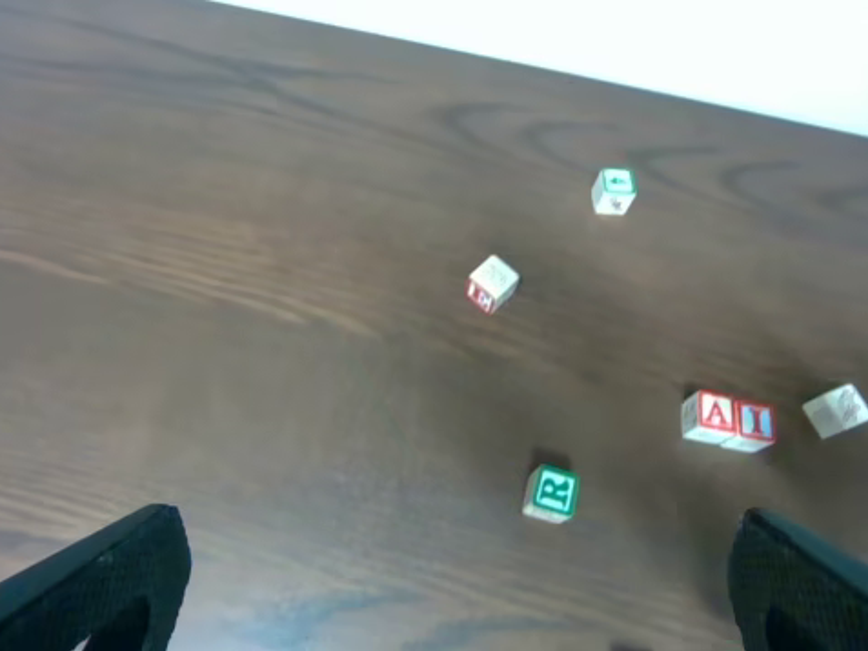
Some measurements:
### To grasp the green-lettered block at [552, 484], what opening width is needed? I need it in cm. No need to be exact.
4 cm

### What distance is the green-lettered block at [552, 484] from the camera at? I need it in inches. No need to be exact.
16 in

